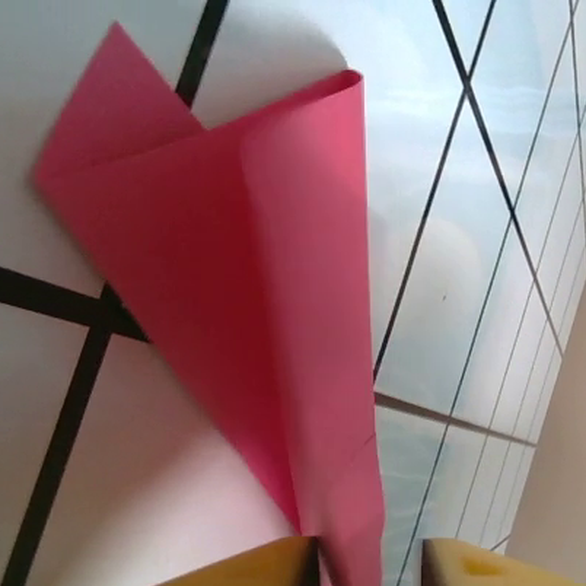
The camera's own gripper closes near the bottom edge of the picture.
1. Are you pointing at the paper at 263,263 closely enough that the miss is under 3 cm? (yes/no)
no
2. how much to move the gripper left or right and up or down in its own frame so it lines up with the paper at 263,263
left: 1.9 cm / up: 4.1 cm
